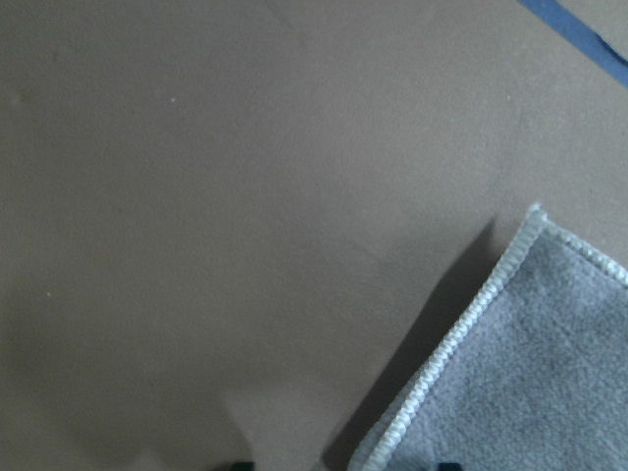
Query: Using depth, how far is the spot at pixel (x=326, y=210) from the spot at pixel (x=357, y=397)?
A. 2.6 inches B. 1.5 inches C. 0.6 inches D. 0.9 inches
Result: A
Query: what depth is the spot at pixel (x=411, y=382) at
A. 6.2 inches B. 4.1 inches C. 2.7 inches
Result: A
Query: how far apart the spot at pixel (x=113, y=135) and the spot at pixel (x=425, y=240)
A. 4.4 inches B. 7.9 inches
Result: A
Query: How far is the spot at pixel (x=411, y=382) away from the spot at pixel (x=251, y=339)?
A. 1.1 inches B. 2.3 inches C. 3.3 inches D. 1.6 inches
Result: B
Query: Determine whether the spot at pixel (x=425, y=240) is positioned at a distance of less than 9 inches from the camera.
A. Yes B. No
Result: A
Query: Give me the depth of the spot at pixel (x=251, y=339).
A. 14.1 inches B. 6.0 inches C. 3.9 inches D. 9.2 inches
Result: B
